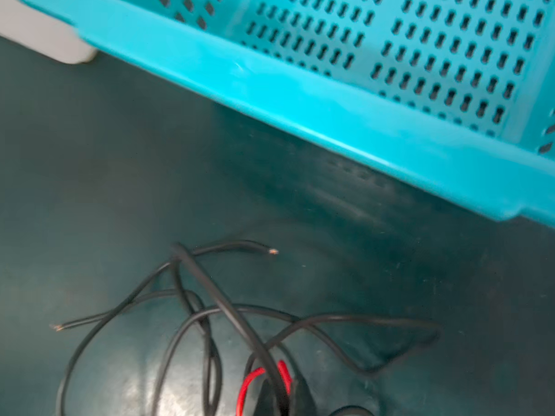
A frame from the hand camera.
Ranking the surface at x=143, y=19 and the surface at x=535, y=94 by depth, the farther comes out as the surface at x=535, y=94.
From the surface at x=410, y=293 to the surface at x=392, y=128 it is 4.5 in.
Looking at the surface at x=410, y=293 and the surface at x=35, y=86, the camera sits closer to the surface at x=410, y=293.
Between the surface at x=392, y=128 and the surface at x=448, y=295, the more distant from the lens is the surface at x=448, y=295.
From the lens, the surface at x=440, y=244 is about 6.5 in away.
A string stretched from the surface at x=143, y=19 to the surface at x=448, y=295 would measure 6.9 in.
